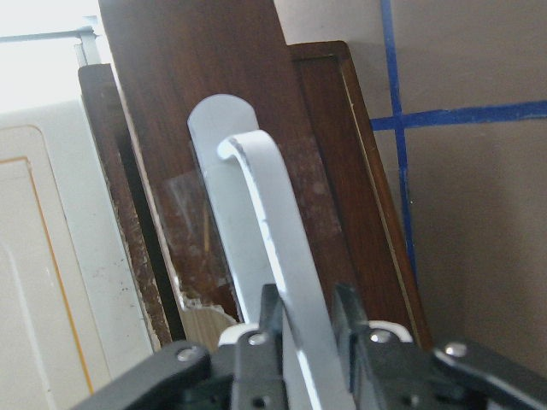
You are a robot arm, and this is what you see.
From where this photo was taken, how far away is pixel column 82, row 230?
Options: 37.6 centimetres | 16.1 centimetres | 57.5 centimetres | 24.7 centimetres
24.7 centimetres
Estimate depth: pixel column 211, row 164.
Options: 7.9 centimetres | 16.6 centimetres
16.6 centimetres
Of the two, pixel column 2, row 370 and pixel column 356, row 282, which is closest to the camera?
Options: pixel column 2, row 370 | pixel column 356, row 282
pixel column 2, row 370
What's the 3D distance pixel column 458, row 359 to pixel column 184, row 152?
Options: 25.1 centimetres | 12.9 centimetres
12.9 centimetres
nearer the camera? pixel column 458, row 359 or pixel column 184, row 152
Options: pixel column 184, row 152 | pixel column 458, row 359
pixel column 458, row 359
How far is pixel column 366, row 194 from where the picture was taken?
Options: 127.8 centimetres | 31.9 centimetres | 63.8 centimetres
31.9 centimetres
